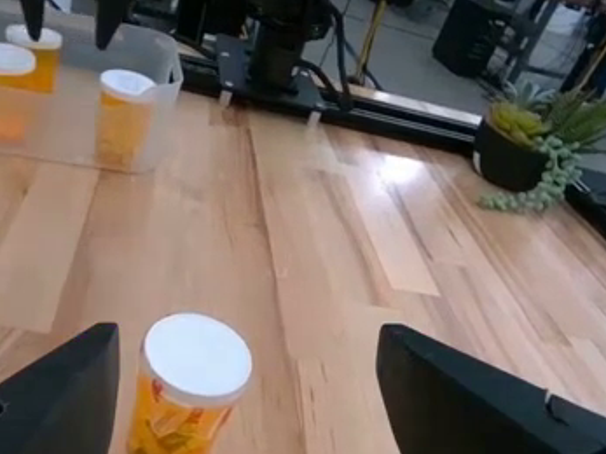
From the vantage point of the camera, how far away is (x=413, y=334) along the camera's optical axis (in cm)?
10.4

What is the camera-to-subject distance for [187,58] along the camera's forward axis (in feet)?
2.23

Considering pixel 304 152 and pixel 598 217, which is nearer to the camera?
pixel 304 152

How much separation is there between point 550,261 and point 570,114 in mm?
189

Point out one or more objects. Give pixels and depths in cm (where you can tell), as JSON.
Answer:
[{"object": "clear bin", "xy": [58, 96]}, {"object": "orange medicine bottle", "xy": [192, 392], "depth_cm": 21.1}]

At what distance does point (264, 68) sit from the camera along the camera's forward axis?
655mm

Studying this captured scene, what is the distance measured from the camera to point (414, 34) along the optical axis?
5444mm

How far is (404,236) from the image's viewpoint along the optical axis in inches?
20.46

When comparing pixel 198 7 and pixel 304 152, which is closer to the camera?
pixel 304 152

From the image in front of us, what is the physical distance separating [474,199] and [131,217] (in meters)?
0.38

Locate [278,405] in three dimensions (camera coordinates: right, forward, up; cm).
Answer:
(-1.4, 30.8, -9.7)

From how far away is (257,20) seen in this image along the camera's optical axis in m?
0.64

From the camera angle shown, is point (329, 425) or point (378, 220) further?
point (378, 220)

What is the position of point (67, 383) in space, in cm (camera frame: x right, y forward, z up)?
(-3.2, 7.2, -2.1)

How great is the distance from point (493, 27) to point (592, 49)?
0.68 metres

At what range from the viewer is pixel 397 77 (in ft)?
13.49

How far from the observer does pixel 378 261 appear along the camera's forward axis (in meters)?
0.47

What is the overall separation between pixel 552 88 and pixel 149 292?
4.75 meters
